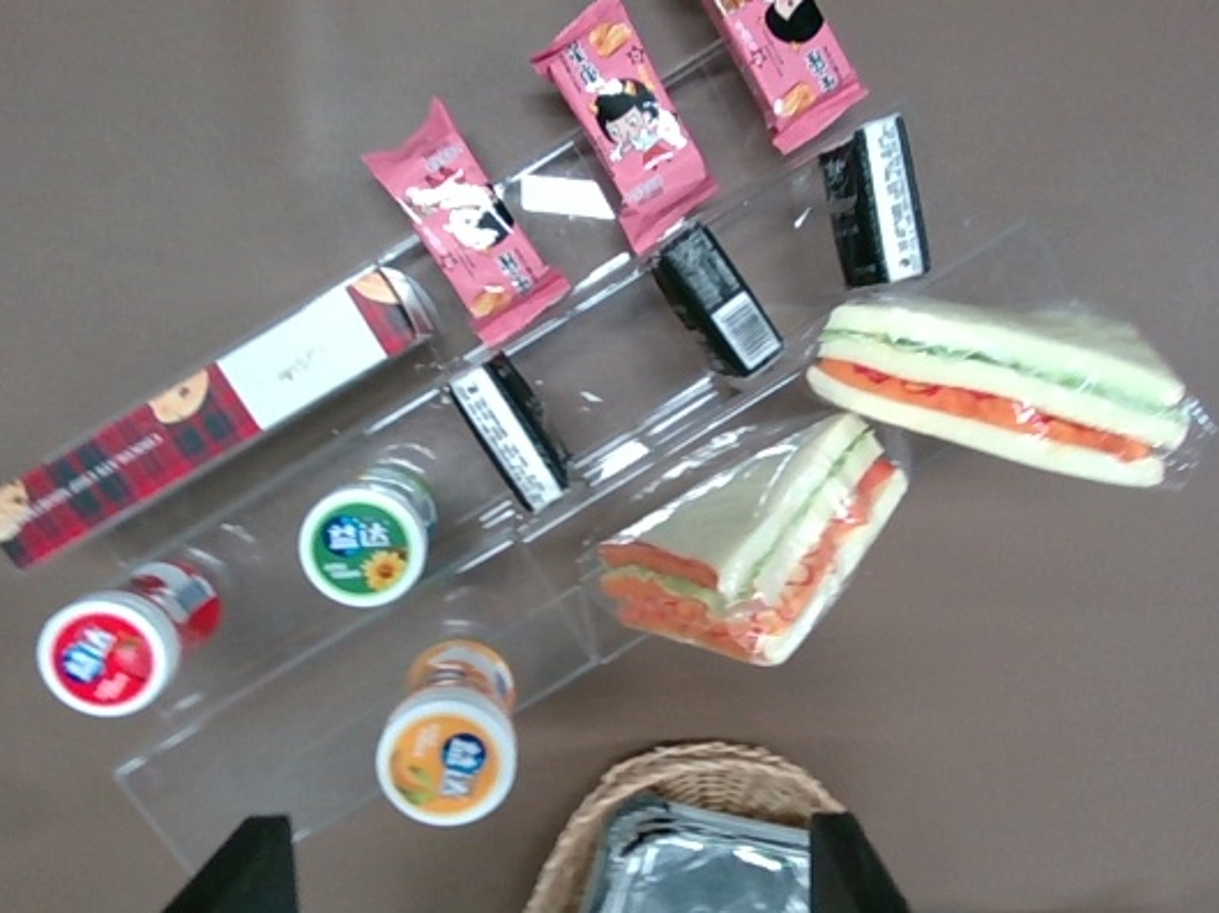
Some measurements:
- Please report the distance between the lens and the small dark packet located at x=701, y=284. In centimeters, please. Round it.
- 42 centimeters.
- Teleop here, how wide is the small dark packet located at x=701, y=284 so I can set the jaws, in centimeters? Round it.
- 3 centimeters.
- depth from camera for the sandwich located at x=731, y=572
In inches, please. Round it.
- 13 inches.
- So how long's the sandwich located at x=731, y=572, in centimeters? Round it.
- 15 centimeters.
